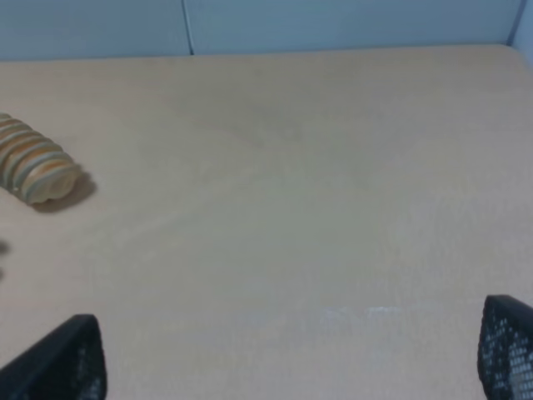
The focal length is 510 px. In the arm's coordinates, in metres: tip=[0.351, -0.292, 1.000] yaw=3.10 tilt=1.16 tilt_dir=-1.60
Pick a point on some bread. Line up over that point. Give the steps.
Bread: at (37, 171)
Going straight down, the gripper lands: below the picture
Offset right in the picture: about -0.203 m
Offset up in the picture: about 0.278 m
Picture right, in the arm's axes = (cos(yaw), sin(yaw)) = (cos(3.10), sin(3.10)) = (-0.999, 0.042)
Picture up, in the arm's axes = (-sin(yaw), cos(yaw)) = (-0.042, -0.999)
Move = offset right * picture right + offset up * picture up = -0.203 * (-0.999, 0.042) + 0.278 * (-0.042, -0.999) = (0.191, -0.286) m
Goal = tip + move = (0.351, -0.292) + (0.191, -0.286) = (0.542, -0.578) m
Distance to move = sqrt(0.191^2 + (-0.286)^2) = 0.344 m
Already lined up (within 0.02 m)? 0.344 >= 0.02, so no
